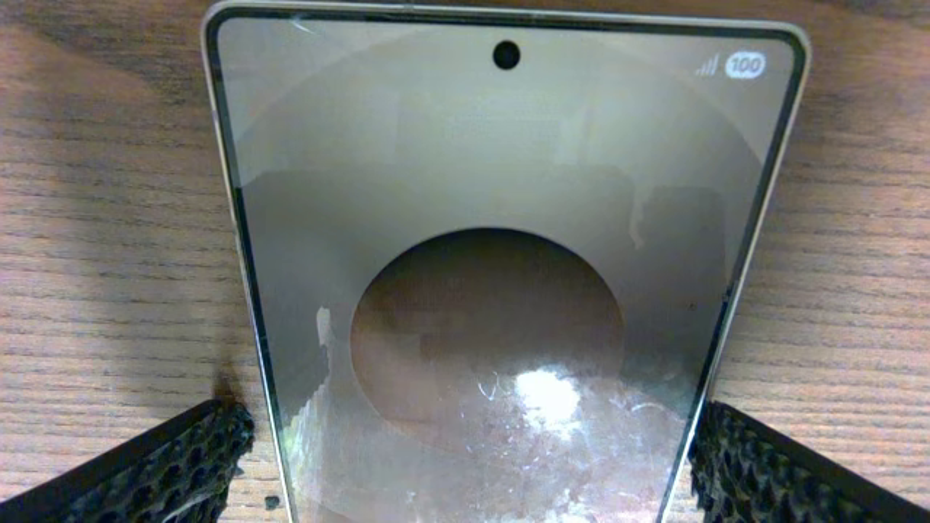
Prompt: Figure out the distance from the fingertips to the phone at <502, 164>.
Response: 5.5 cm.

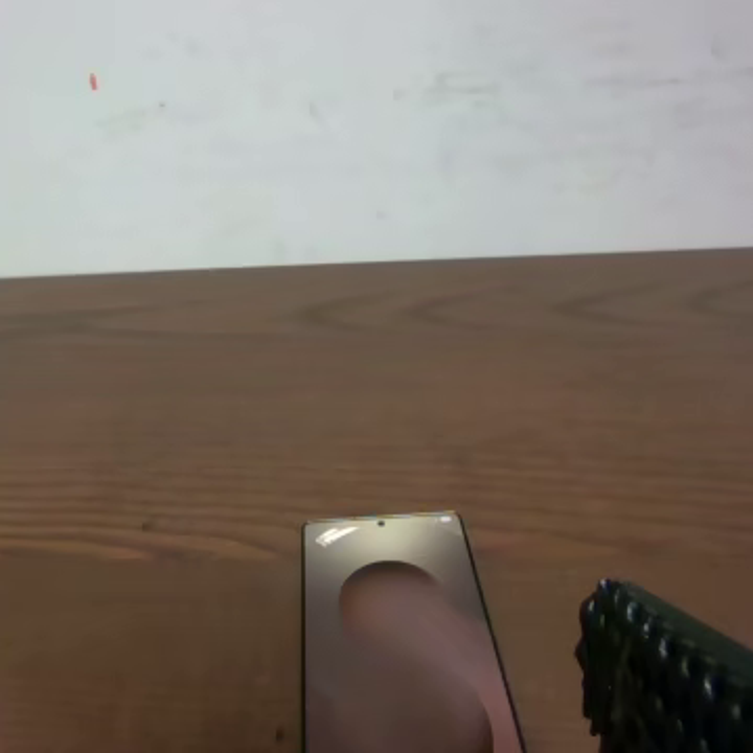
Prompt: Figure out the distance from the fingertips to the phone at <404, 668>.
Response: 19.6 cm.

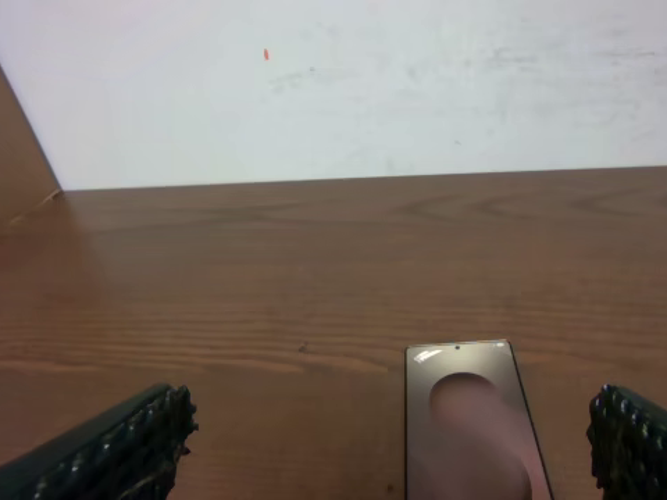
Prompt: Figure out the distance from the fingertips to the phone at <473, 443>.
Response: 19.6 cm.

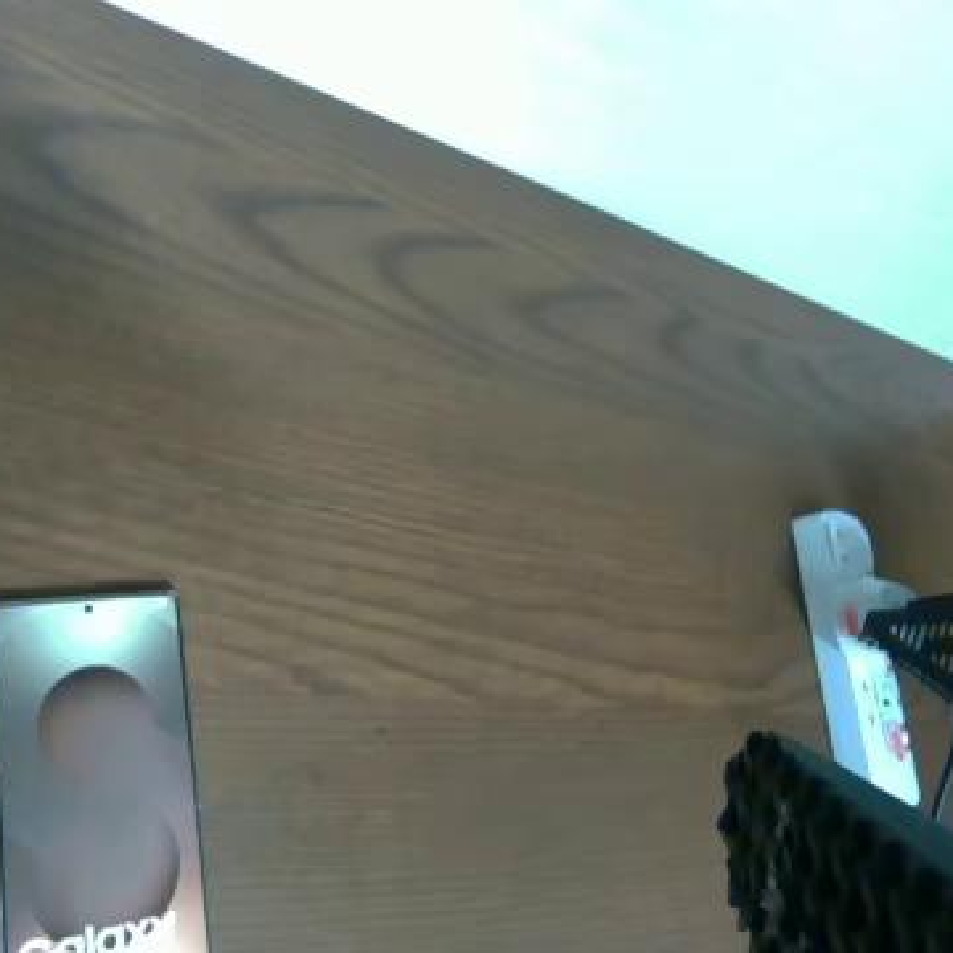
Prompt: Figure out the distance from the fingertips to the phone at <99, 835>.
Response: 27.5 cm.

